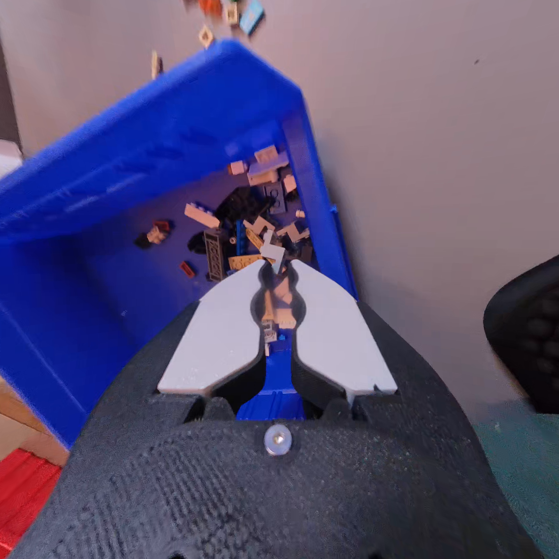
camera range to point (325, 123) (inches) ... 6.5
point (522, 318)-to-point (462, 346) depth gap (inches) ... 1.4
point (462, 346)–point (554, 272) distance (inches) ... 3.3
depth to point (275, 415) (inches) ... 7.3
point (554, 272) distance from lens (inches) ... 6.1
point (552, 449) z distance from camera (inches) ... 8.7
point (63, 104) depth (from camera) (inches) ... 7.9
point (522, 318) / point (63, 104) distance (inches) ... 15.9
